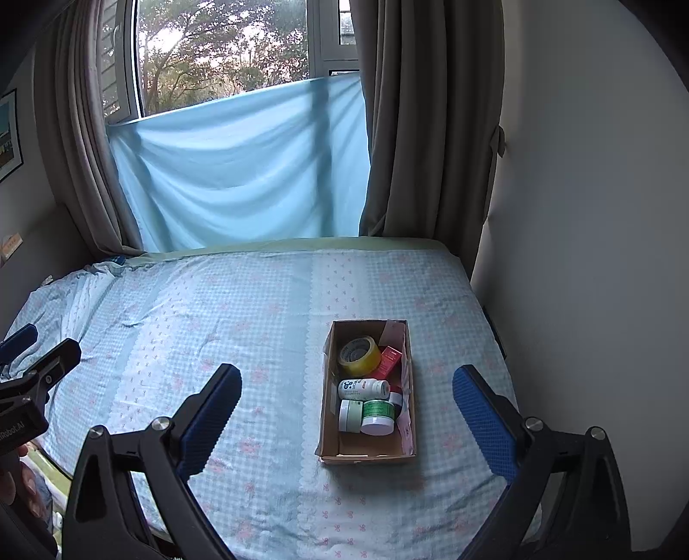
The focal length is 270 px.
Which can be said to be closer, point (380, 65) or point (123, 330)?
point (380, 65)

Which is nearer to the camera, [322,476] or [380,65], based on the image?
[322,476]

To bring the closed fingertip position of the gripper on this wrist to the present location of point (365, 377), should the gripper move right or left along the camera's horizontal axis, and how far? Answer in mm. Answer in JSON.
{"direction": "right", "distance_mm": 46}

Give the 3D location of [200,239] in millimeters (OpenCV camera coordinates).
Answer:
(-792, -294, 1287)

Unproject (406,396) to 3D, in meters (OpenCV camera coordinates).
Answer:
(0.126, 0.211, 0.505)

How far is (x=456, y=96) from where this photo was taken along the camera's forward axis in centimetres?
66.6

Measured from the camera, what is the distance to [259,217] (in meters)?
1.224

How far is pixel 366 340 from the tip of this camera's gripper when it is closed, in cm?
50.6

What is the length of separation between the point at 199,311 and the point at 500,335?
1.104 metres

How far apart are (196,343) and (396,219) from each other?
2.783 feet

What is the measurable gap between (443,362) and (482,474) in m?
0.311

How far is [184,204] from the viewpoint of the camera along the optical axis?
113.9cm

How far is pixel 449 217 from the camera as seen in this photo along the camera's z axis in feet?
3.348

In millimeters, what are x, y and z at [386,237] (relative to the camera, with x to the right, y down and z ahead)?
(164, -222, 1045)

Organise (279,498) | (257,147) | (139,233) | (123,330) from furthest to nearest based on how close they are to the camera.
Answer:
(139,233) > (257,147) > (123,330) > (279,498)

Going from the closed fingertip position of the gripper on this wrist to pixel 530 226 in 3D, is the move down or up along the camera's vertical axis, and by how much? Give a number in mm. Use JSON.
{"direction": "up", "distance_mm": 245}

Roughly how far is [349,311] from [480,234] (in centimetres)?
64.9

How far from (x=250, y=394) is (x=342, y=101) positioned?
1.088 m

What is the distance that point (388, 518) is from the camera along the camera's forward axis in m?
0.373

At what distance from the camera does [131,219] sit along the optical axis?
109.0cm

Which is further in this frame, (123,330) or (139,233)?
(139,233)

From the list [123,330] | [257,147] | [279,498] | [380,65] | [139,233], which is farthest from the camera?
[139,233]

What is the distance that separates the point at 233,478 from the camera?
436 mm

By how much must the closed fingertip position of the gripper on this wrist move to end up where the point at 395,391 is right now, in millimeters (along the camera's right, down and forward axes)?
(110, 178, 417)

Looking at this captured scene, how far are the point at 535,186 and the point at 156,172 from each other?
63.69 inches

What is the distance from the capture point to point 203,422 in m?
0.077

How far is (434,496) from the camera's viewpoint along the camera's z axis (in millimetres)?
399
